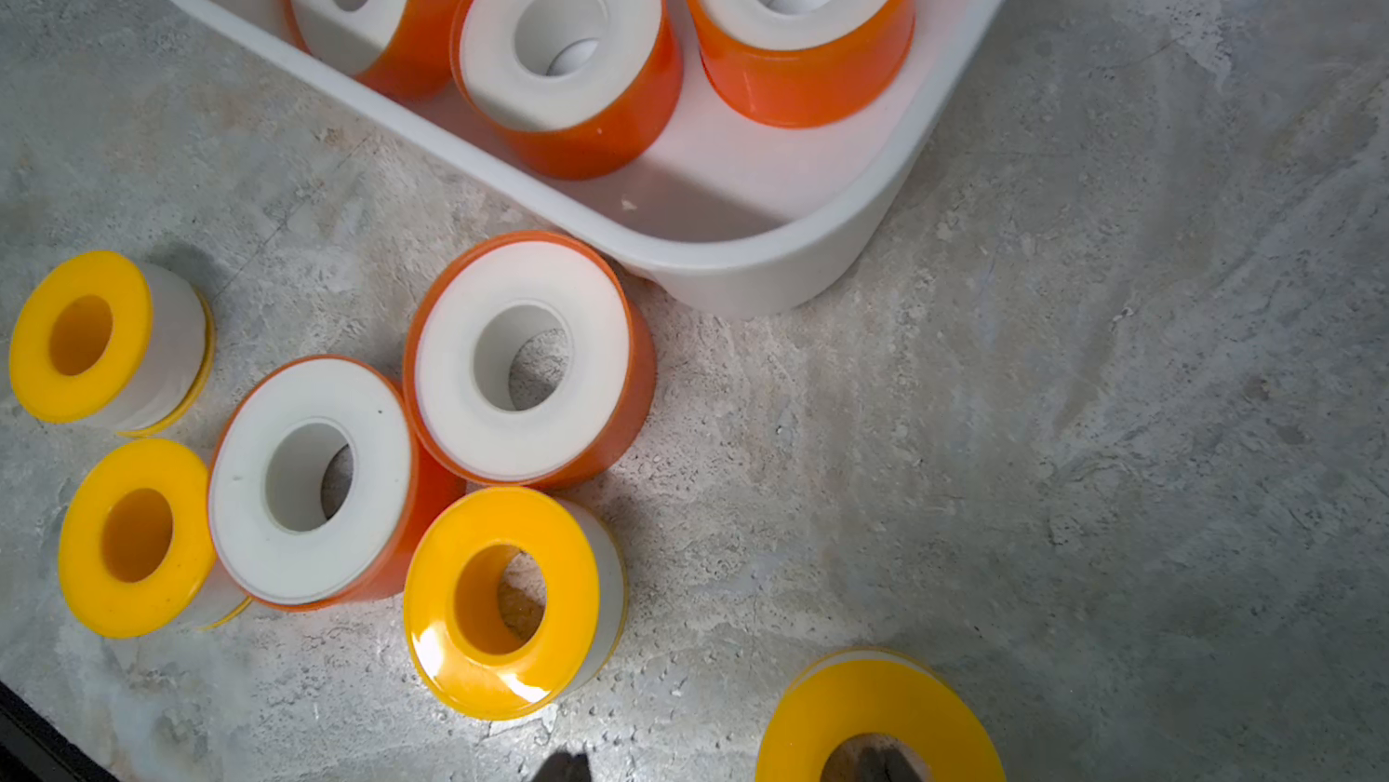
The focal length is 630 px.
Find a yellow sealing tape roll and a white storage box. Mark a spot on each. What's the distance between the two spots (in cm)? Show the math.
Yellow sealing tape roll: at (142, 575), depth ≈ 20.1 cm
White storage box: at (743, 214), depth ≈ 19.9 cm
Offset in the image plane ≈ 22.1 cm
Depth offset = 20.1 - 19.9 = 0.2 cm
Total distance = √(offset in the image plane² + depth offset²) = √(22.1² + 0.2²) = 22.1 cm
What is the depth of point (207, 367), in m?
0.230
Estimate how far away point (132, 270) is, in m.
0.216
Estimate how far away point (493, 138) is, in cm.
21.6
